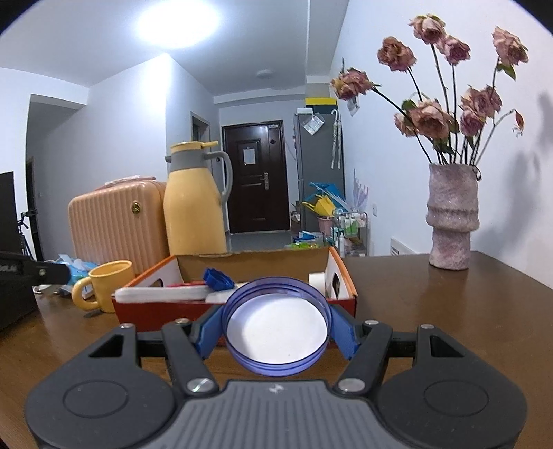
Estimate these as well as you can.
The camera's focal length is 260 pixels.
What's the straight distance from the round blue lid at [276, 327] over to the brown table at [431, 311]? 0.330 m
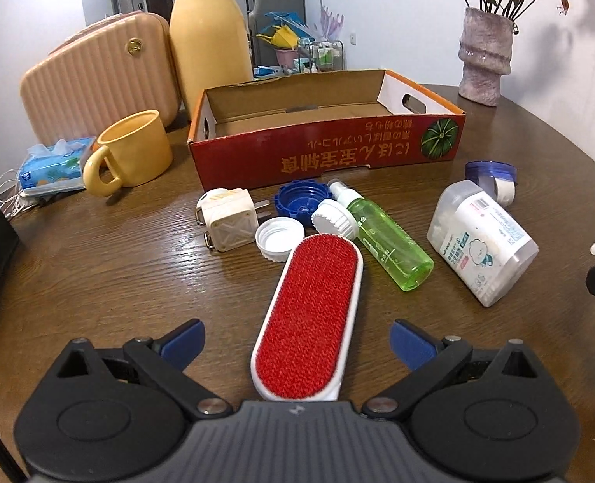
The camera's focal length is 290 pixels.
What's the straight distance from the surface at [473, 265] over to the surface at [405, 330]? 0.109 m
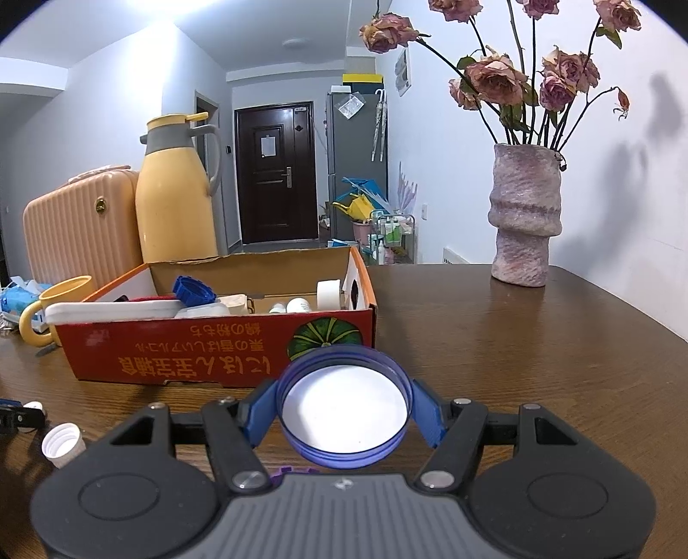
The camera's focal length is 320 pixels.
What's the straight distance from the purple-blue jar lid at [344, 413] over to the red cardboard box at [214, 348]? 0.154 m
